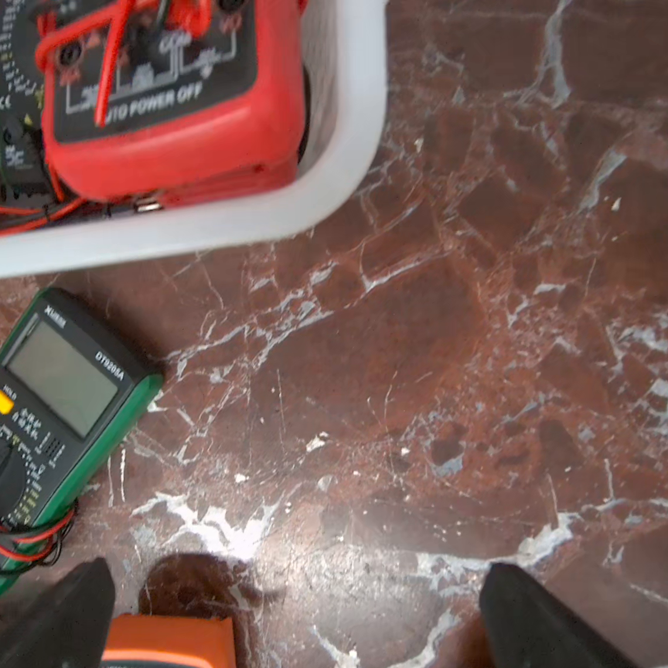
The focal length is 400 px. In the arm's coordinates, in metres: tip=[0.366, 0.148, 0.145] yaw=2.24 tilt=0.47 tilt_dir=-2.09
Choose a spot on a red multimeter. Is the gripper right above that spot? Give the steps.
Red multimeter: at (191, 135)
Where the gripper would land: (339, 438)
Error right in the picture ≈ -0.036 m
Error up in the picture ≈ 0.110 m
Picture right, in the arm's axes = (cos(yaw), sin(yaw)) = (cos(2.24), sin(2.24)) = (-0.620, 0.784)
Picture up, in the arm's axes = (-sin(yaw), cos(yaw)) = (-0.784, -0.620)
Move = error right · picture right + error up · picture up = -0.036 · (-0.620, 0.784) + 0.110 · (-0.784, -0.620) = (-0.064, -0.096) m
Goal = tip + move = (0.366, 0.148) + (-0.064, -0.096) = (0.302, 0.052) m
Distance to move = √((-0.064)² + (-0.096)²) = 0.115 m
Lined up (within 0.02 m)? 0.115 ≥ 0.02, so no
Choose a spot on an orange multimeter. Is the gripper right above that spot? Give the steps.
Orange multimeter: at (168, 660)
Where the gripper would land: (339, 438)
Error right in the picture ≈ -0.085 m
Error up in the picture ≈ -0.105 m
Picture right, in the arm's axes = (cos(yaw), sin(yaw)) = (cos(2.24), sin(2.24)) = (-0.620, 0.784)
Picture up, in the arm's axes = (-sin(yaw), cos(yaw)) = (-0.784, -0.620)
Move = error right · picture right + error up · picture up = -0.085 · (-0.620, 0.784) + (-0.105) · (-0.784, -0.620) = (0.135, -0.002) m
Goal = tip + move = (0.366, 0.148) + (0.135, -0.002) = (0.501, 0.146) m
Distance to move = √(0.135² + (-0.002)²) = 0.135 m
Lined up (within 0.02 m)? 0.135 ≥ 0.02, so no
